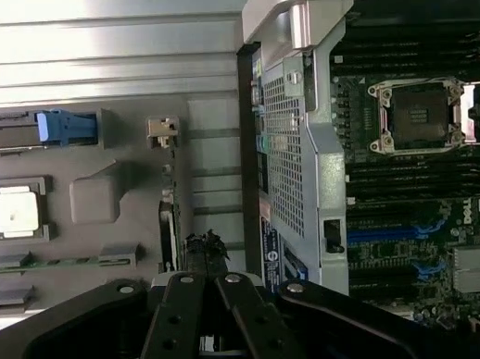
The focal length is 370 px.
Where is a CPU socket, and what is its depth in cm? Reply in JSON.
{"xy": [420, 116], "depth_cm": 36.1}
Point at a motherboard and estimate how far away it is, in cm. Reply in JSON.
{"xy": [407, 91], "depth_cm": 36.0}
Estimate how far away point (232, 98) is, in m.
0.375
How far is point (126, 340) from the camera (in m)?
0.097
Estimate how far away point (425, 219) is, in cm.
36.6
